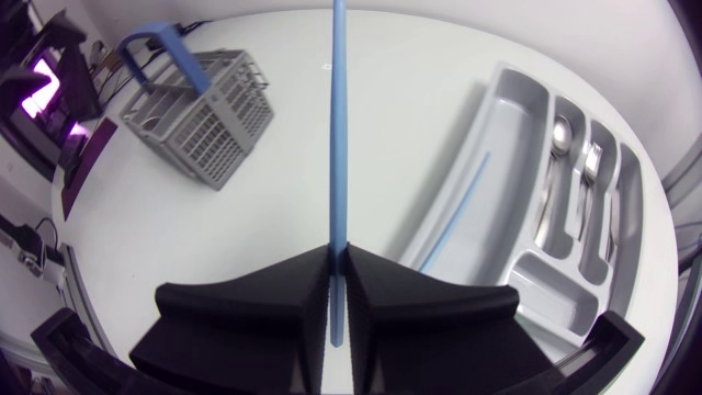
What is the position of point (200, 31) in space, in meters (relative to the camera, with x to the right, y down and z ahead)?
(-0.539, -0.588, 0.709)

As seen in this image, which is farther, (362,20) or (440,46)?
(362,20)

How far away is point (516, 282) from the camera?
0.18 metres

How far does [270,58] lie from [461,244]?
18.53 inches

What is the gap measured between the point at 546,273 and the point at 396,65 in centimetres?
36.2

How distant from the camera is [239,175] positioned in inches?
12.29

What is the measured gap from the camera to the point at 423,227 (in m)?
0.20

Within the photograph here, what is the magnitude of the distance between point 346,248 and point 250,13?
89.0 centimetres

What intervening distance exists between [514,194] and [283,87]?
0.37 meters

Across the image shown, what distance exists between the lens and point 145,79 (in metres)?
0.30

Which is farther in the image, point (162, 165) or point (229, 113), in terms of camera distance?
point (162, 165)

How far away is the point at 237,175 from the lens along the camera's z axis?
0.31 m

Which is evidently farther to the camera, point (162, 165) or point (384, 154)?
point (162, 165)

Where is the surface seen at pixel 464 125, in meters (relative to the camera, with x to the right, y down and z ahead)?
(0.161, -0.077, 0.291)

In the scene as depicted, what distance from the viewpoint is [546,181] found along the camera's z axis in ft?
0.74

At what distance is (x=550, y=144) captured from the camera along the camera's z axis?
7.76 inches

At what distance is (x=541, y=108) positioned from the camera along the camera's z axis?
247 millimetres

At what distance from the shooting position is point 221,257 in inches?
10.22

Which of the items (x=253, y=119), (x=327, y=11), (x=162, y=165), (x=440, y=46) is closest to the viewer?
(x=253, y=119)

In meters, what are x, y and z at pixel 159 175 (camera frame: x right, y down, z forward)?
(-0.314, -0.017, 0.349)

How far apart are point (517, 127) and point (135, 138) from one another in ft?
2.43

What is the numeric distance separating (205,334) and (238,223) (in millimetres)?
259

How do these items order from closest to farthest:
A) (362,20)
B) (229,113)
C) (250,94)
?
(229,113), (250,94), (362,20)
